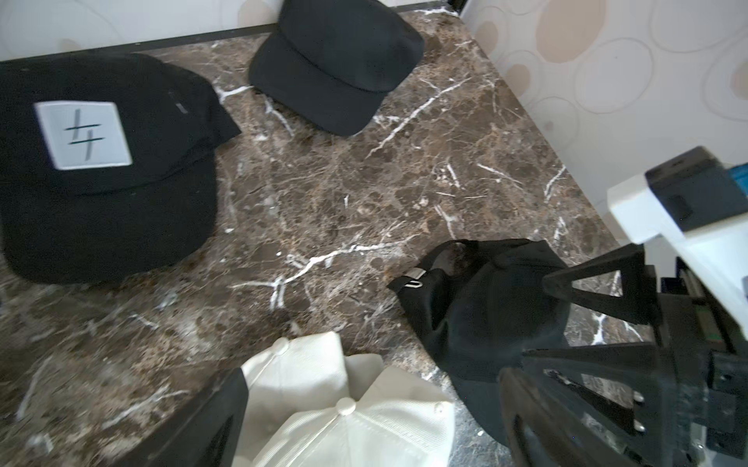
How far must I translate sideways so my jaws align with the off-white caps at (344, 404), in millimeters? To be in line with the off-white caps at (344, 404), the fingertips should slide 19 millimeters to the left.
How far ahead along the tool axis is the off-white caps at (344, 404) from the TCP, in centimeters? To be level with the off-white caps at (344, 404), the gripper must still advance 5.6 centimeters.
